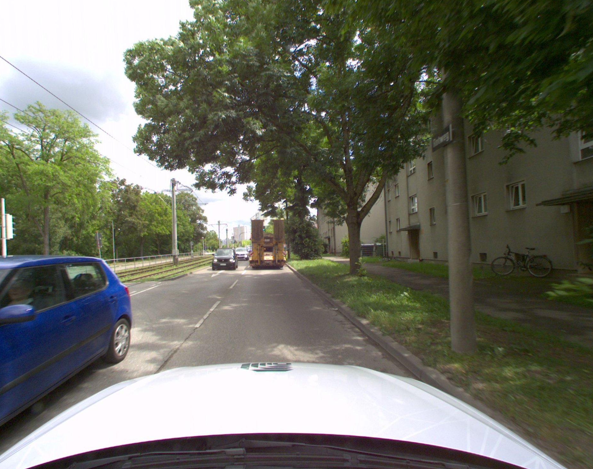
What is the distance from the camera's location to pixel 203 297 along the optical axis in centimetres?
940

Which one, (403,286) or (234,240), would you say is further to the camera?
(234,240)

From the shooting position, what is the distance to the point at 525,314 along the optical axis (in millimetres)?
6043

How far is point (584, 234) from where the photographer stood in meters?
2.45

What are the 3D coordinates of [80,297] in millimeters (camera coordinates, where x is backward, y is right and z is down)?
(-3107, -2369, 681)

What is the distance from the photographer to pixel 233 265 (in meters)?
21.3

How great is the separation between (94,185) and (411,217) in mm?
29427

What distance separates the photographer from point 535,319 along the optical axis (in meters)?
5.77

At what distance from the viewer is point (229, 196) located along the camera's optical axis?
1452 centimetres

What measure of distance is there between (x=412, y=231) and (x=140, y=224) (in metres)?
35.6

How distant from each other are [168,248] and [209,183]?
56.5m

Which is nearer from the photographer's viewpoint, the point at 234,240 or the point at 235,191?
the point at 235,191

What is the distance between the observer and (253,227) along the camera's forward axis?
2064 cm

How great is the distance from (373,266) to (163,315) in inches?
619

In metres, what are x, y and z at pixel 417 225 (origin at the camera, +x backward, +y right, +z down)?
(-21.75, 7.94, -0.59)

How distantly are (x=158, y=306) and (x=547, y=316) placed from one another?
8262mm

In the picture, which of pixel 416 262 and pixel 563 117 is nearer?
pixel 563 117

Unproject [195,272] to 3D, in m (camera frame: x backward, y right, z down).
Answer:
(-18.58, -6.34, 2.34)

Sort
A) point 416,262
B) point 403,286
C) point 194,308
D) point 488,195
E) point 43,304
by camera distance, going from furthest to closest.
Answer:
point 416,262
point 488,195
point 403,286
point 194,308
point 43,304

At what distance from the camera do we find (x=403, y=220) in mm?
24821

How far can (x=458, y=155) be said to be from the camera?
417 centimetres

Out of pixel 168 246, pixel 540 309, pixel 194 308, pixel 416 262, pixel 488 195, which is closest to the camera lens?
pixel 540 309

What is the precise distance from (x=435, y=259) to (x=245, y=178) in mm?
12767
